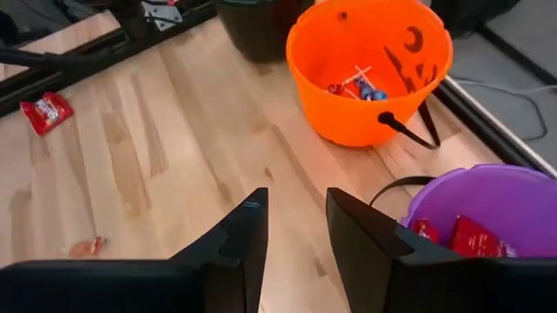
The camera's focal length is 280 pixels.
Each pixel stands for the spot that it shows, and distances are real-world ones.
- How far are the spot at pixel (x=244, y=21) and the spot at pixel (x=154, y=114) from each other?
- 22.1 centimetres
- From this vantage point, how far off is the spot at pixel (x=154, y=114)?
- 48.7 centimetres
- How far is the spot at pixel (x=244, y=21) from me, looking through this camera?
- 40.6 centimetres
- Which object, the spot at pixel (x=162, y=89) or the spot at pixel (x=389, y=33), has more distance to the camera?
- the spot at pixel (x=162, y=89)
